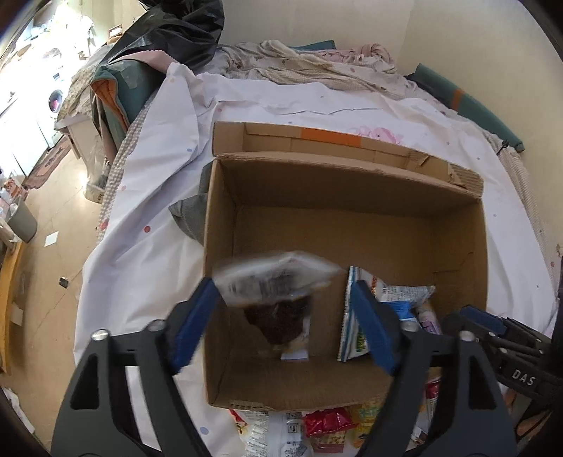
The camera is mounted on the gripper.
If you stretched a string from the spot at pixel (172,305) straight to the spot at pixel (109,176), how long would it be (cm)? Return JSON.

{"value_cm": 29.0}

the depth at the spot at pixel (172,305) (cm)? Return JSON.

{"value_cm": 22.0}

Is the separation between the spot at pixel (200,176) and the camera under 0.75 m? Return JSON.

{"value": true}

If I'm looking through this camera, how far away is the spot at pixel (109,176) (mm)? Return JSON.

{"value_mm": 310}

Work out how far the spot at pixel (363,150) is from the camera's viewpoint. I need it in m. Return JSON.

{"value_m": 0.318}

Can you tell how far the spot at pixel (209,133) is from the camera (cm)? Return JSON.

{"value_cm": 39.3}

